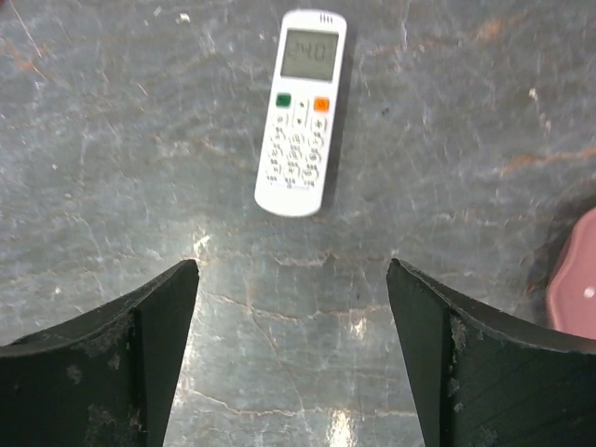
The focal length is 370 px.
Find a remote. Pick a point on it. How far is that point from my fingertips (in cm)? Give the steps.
Where the fingertips would meet: pixel (290, 268), depth ~ 14.9 cm
Remote: pixel (304, 84), depth ~ 25.0 cm
Ahead = object depth - fingertip depth = 25.0 - 14.9 = 10.1 cm
Right of the fingertips ~ 0.8 cm
Down from the fingertips ~ -11.4 cm
Straight-line distance = sqrt(ahead**2 + right**2 + down**2) = sqrt(10.1**2 + 0.8**2 + (-11.4)**2) = 15.3 cm
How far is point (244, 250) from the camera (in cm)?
26.7
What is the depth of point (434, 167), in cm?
26.0
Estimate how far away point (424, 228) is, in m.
0.257
